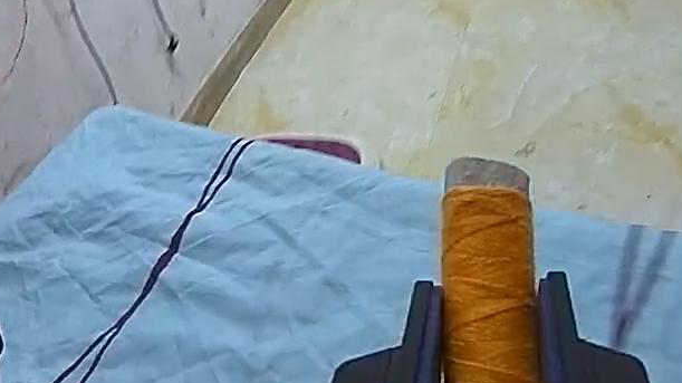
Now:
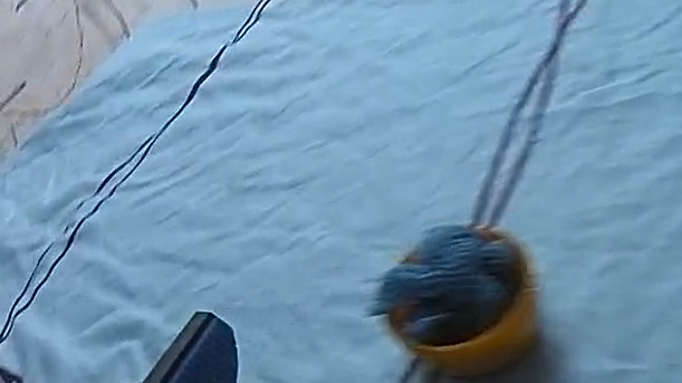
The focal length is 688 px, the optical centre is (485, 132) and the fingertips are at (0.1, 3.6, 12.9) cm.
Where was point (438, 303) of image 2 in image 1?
out of view
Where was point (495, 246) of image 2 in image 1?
out of view
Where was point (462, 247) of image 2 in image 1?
out of view
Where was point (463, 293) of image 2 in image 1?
out of view
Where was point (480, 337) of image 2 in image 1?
out of view
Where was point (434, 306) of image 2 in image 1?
out of view
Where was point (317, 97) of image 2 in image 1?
[312, 360]
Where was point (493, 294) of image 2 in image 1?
out of view
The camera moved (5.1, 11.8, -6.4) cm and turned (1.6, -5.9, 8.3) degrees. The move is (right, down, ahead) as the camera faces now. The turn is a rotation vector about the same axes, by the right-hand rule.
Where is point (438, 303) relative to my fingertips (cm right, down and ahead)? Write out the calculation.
In image 1: out of view, so can't triangulate
Estimated depth: about 17.2 cm
Right of the camera = (x - centre x) * depth / focal length = (438 - 485) * 17.2 / 688 = -1.2 cm
Down from the camera = (y - centre y) * depth / focal length = (303 - 132) * 17.2 / 688 = 4.3 cm
Offset = (right, down, depth) - fingertips = (-1.2, 4.3, 17.2) - (0.1, 3.6, 12.9) = (-1.3, 0.7, 4.3) cm
If I closed now, would that point be between the fingertips? no
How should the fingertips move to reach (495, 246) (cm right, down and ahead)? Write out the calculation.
In image 1: out of view, so can't triangulate
Estimated depth: about 18.3 cm
Right of the camera = (x - centre x) * depth / focal length = (495 - 485) * 18.3 / 688 = 0.3 cm
Down from the camera = (y - centre y) * depth / focal length = (246 - 132) * 18.3 / 688 = 3.0 cm
Offset = (right, down, depth) - fingertips = (0.3, 3.0, 18.3) - (0.1, 3.6, 12.9) = (0.2, -0.6, 5.4) cm
If I closed now, would that point be between the fingertips? no
